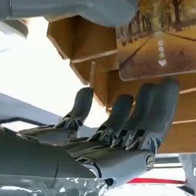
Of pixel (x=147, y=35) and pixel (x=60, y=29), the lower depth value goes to pixel (x=147, y=35).
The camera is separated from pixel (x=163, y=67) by 13.2 cm.
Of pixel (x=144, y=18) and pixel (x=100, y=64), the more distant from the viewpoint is pixel (x=100, y=64).
